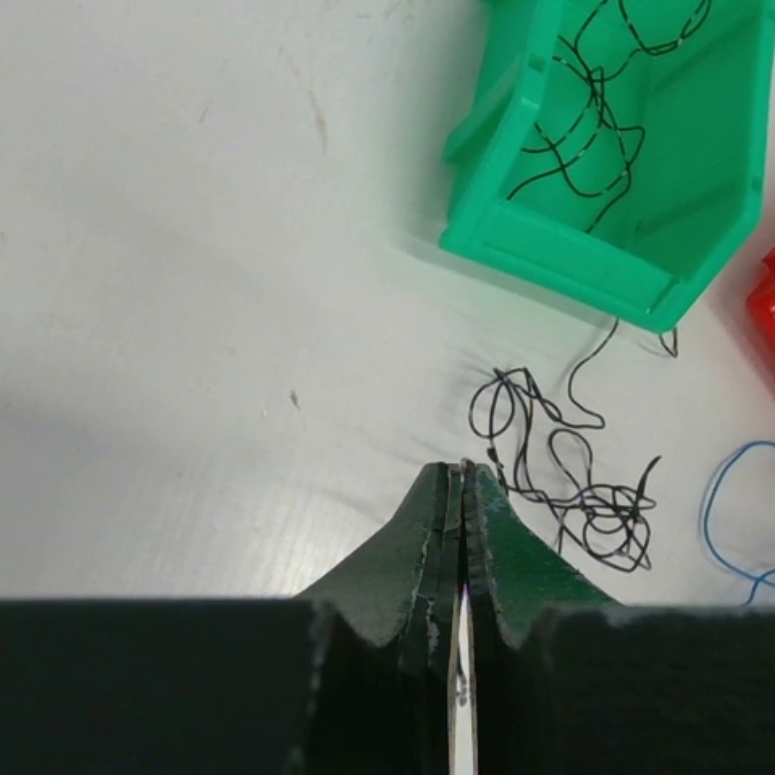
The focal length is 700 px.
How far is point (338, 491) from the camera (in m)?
0.282
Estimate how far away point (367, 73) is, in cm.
31.4
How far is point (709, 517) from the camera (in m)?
0.368
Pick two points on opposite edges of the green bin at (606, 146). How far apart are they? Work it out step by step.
True size ≈ 13.6 cm
Edges: (448, 143), (762, 170)
Size in the image = √((762 − 448)² + (170 − 143)²) = 315 px
